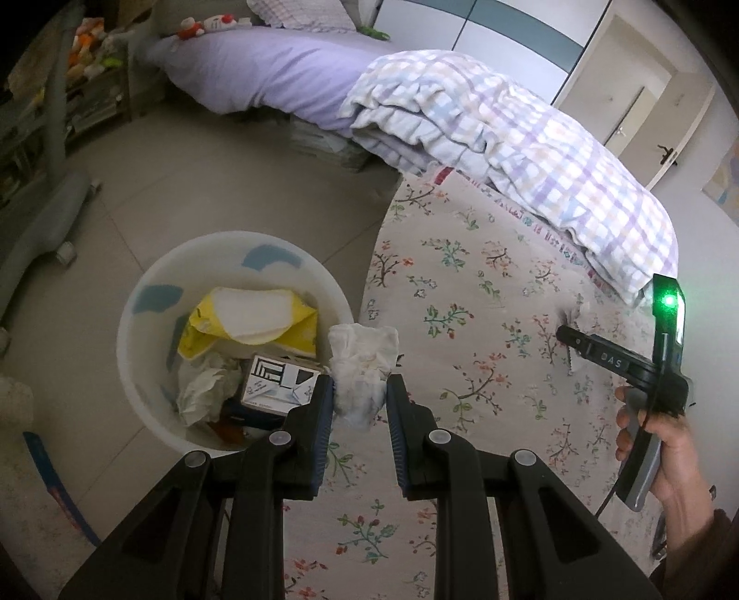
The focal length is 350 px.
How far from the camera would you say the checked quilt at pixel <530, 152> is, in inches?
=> Around 13.0 in.
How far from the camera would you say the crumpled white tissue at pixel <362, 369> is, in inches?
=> Around 4.3 in.
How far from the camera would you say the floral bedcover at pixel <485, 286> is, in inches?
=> Around 10.5 in.
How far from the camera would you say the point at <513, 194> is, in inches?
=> Around 14.3 in.
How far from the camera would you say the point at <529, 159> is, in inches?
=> Around 13.0 in.
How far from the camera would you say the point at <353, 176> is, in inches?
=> Around 32.9 in.
